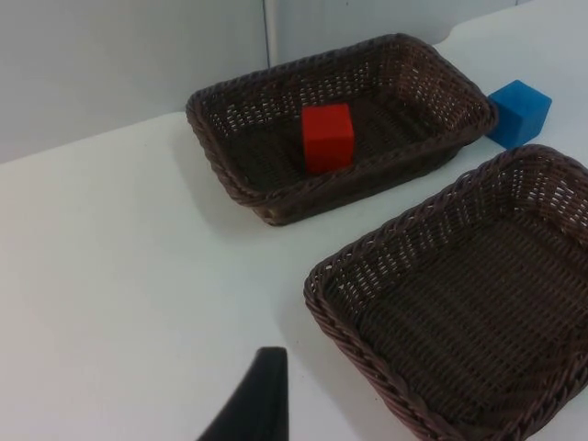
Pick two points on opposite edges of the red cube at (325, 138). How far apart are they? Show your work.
Real size ≈ 4.9 cm
Edges: (304, 140), (352, 136)
Size in pixels = √((352 - 304)² + (140 - 136)²) = 48 px
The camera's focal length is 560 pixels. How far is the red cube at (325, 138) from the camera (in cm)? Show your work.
Depth = focal length · real size / size in pixels = 560 · 4.9 / 48 = 57.2 cm
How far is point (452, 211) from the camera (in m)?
0.521
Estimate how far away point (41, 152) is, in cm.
66.2
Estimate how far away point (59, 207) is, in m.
0.605
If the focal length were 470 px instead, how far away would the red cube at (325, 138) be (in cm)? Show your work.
Depth = focal length · real size / size in pixels = 470 · 4.9 / 48 = 48.0 cm
